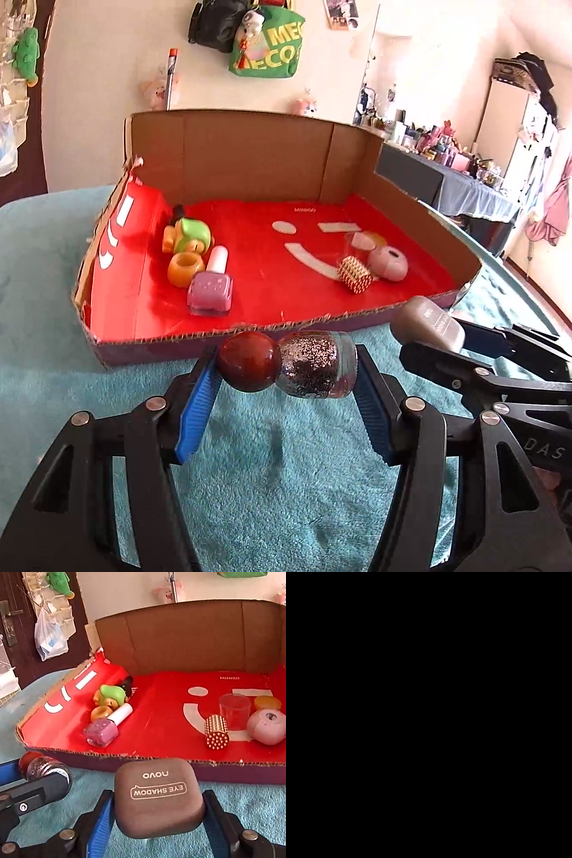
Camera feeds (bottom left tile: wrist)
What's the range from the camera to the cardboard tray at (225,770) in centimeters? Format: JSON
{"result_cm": 15.8}
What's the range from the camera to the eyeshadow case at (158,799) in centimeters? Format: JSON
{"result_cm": 10.2}
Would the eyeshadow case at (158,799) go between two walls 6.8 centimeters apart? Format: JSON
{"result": true}
